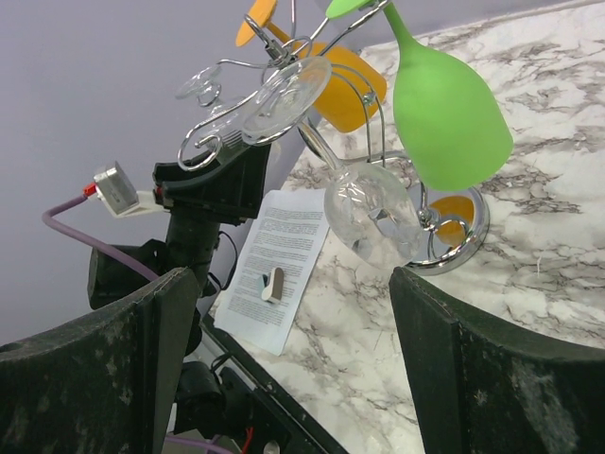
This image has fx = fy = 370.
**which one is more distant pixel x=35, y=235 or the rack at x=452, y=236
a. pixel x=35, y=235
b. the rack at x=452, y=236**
a. pixel x=35, y=235

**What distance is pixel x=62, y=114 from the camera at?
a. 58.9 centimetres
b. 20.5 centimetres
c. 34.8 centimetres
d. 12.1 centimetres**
a. 58.9 centimetres

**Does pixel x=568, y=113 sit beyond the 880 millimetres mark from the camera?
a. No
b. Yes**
a. No

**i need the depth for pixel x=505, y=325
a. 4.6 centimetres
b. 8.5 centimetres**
b. 8.5 centimetres

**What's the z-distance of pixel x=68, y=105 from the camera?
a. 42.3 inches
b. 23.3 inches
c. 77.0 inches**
b. 23.3 inches

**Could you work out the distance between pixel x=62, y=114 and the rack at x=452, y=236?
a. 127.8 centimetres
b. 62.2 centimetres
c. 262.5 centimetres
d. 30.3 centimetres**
b. 62.2 centimetres

